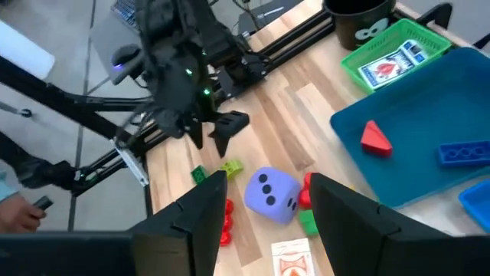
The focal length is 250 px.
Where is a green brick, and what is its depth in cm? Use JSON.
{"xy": [307, 219], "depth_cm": 42.6}
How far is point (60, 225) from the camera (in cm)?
211.0
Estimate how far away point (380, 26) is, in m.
0.51
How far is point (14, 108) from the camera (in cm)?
348.9
